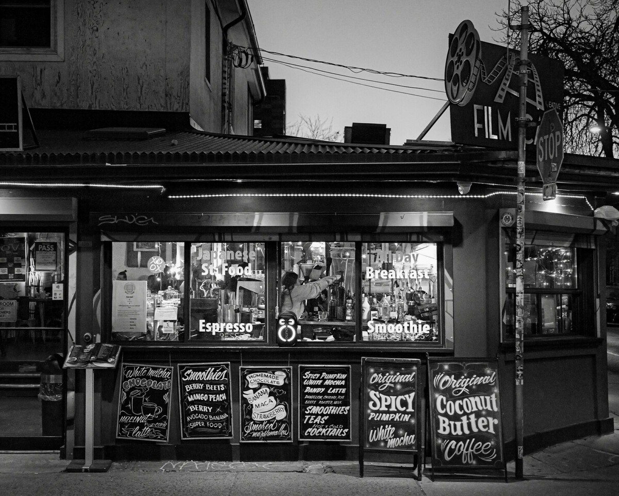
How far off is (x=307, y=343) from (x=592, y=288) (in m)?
4.18

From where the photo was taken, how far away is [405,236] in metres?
7.00

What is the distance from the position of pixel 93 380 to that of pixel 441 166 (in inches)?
178

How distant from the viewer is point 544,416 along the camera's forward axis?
24.2 ft

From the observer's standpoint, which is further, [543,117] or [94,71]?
[94,71]

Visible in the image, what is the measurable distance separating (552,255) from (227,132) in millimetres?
7252

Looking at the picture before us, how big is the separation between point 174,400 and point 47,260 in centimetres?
239

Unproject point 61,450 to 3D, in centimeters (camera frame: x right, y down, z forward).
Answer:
(-289, 236, 683)

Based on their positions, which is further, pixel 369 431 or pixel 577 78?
pixel 577 78

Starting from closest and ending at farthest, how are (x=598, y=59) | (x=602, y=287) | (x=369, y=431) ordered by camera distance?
(x=369, y=431) < (x=602, y=287) < (x=598, y=59)

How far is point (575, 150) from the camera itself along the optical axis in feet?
54.6

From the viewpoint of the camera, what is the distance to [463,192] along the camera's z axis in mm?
6738

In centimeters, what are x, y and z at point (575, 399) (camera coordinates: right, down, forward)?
(355, 201, 782)

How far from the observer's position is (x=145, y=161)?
6.51 metres

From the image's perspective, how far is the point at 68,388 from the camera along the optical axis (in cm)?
686

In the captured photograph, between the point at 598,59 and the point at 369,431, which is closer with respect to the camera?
the point at 369,431

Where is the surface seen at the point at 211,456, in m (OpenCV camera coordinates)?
(-1.14, 2.42, 6.81)

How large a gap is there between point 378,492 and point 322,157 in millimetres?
3520

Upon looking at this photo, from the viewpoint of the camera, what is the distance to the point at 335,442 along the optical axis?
6.77 meters

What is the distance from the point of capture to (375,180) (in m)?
6.64

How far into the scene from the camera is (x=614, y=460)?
694cm

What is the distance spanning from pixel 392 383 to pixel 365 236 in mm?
1748

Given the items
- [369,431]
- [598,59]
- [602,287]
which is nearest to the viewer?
[369,431]
